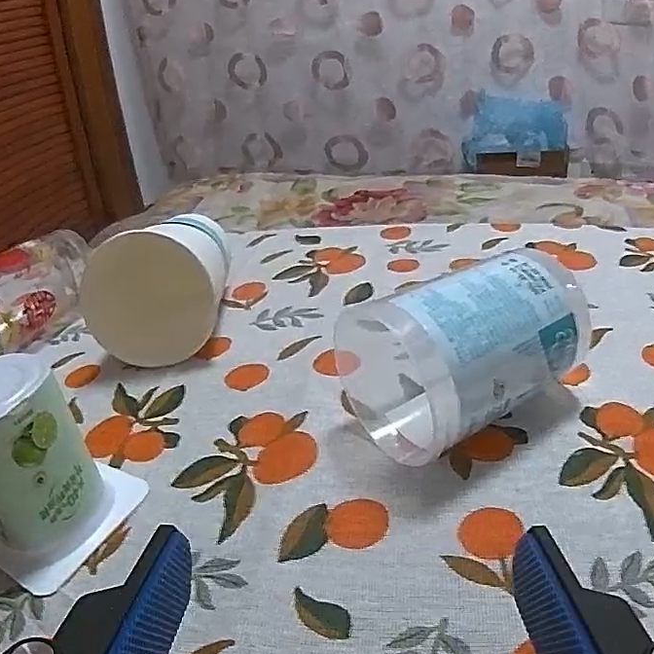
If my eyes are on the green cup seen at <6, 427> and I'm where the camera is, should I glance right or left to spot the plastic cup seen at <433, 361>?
right
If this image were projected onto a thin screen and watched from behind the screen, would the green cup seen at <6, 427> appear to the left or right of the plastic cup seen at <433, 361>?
right
